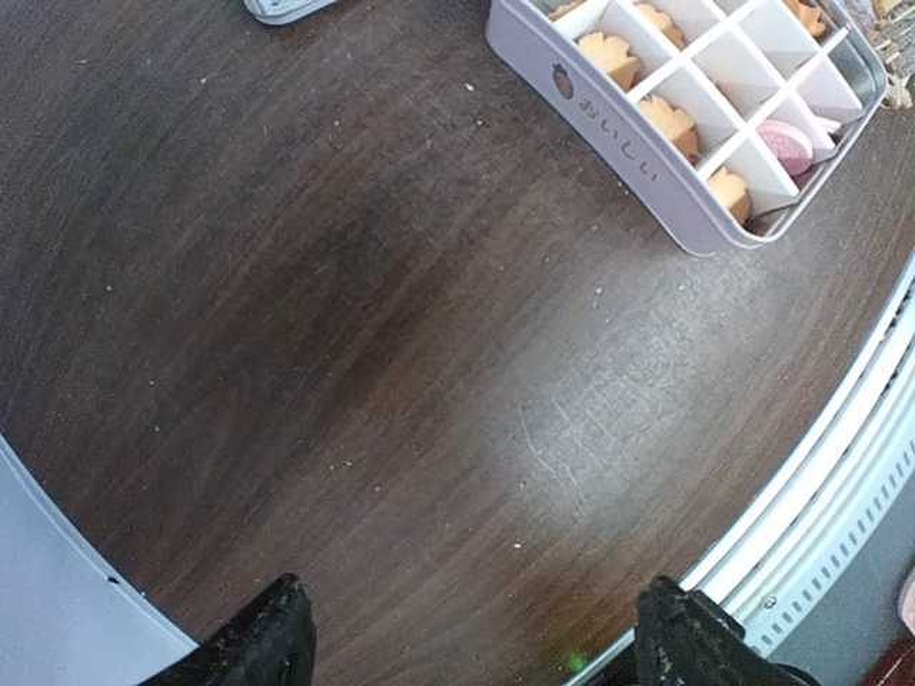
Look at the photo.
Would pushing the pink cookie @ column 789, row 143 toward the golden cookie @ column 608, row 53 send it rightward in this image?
No

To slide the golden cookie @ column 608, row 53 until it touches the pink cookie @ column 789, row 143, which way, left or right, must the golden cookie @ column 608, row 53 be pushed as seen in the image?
Right

